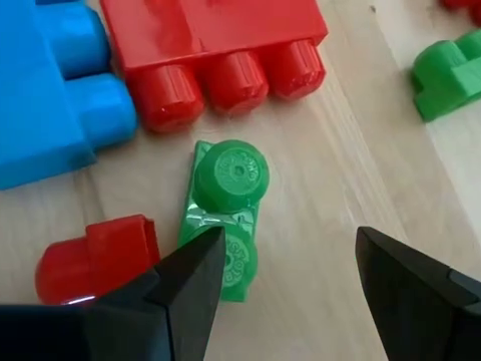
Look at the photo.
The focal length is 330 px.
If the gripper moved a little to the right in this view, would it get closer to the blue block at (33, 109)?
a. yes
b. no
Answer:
b.
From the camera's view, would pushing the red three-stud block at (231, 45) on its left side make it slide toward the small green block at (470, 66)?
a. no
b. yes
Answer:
b.
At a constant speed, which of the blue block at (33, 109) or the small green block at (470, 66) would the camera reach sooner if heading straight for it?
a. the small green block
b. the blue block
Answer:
b.
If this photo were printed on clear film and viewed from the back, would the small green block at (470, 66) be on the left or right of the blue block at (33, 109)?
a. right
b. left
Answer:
b.
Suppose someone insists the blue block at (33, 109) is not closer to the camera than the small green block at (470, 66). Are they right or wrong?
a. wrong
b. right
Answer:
a.
